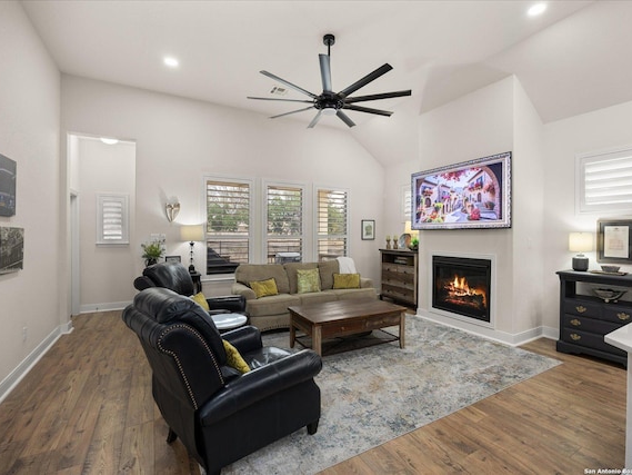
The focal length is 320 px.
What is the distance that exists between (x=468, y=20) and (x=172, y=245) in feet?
16.7

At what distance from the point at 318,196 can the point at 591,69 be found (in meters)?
4.49

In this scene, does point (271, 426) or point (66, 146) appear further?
point (66, 146)

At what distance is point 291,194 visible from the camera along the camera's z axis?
6.35 m

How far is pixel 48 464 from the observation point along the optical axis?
1.97 m

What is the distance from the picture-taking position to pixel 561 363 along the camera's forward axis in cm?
338

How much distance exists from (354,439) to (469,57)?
4.33 m

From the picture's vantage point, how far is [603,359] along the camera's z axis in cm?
340

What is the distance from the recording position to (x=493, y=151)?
13.6 ft

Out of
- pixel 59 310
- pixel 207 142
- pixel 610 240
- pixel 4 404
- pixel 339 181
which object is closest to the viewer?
pixel 4 404

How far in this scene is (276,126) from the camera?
246 inches

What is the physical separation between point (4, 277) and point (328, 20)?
12.8ft

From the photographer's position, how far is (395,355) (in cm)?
362

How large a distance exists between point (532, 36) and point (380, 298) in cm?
495

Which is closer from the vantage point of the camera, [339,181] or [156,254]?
[156,254]

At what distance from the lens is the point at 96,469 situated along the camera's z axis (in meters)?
1.92

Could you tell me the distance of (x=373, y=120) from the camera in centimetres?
619

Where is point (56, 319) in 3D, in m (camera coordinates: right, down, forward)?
(-3.43, 1.09, 4.34)

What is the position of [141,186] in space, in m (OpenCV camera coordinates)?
(-2.81, -0.83, 5.26)

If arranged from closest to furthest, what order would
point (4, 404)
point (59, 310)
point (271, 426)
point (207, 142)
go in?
point (271, 426), point (4, 404), point (59, 310), point (207, 142)

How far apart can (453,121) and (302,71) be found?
2.30 metres

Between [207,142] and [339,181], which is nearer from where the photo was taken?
[207,142]

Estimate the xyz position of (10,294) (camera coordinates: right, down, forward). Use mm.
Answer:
(-2771, 515, 2994)
